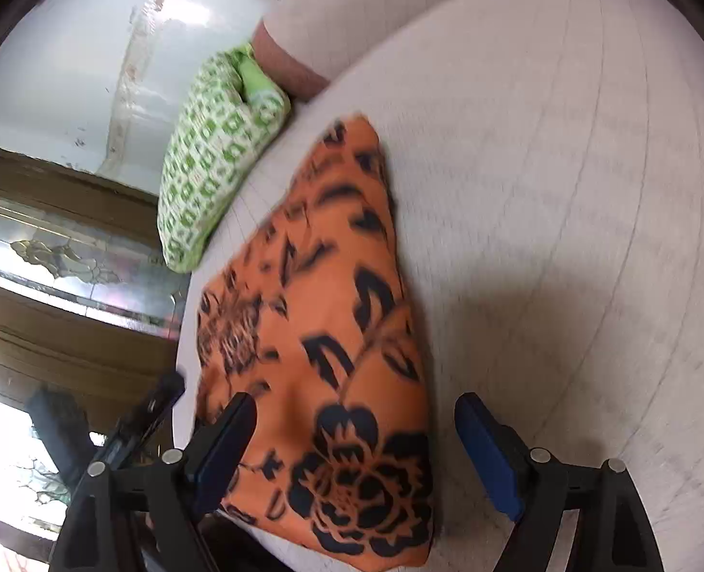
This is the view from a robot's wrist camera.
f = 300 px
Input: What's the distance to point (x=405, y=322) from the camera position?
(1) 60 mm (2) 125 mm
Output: 2
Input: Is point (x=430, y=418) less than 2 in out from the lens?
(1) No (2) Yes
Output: 1
